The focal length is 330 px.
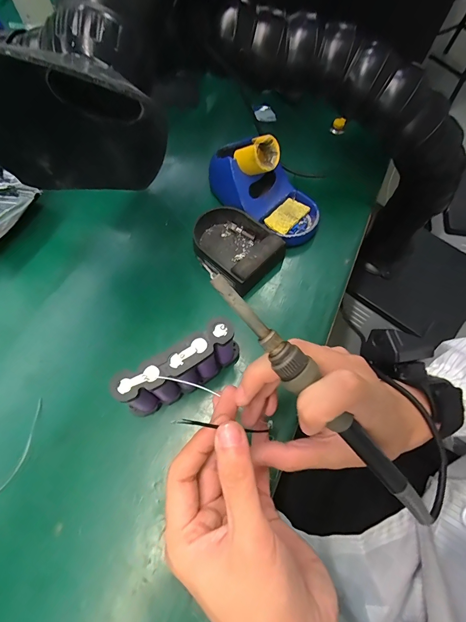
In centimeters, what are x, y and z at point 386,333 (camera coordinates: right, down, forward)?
(13.5, 2.0, 28.5)

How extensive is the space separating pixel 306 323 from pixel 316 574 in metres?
0.225

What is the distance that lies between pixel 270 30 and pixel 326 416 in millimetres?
374

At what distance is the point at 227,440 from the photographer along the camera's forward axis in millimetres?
194

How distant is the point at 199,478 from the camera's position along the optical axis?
0.215m

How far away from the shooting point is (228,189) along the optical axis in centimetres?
40.2

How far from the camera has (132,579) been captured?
0.267 metres

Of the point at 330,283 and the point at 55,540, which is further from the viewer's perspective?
the point at 330,283

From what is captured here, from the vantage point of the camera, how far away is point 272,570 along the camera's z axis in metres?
0.168

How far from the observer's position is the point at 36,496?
0.963 ft

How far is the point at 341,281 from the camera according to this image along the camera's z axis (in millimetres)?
384

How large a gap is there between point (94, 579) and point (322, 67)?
0.536 m

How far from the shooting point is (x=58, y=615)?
0.254 meters

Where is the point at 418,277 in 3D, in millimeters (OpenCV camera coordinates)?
(410, -73, 720)

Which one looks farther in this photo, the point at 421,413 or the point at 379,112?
the point at 379,112

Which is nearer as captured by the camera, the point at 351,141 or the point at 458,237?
the point at 351,141

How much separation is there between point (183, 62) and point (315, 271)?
0.894 feet

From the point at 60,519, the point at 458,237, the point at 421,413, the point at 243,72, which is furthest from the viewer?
the point at 458,237

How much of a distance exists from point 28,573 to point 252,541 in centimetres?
22.4

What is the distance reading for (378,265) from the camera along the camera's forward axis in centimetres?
71.3

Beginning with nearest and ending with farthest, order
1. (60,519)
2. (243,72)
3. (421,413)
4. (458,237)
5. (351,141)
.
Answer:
1. (421,413)
2. (60,519)
3. (243,72)
4. (351,141)
5. (458,237)

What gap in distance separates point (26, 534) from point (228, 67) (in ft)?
1.558

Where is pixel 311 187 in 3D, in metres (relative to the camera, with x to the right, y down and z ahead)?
(0.099, -0.156, 0.413)
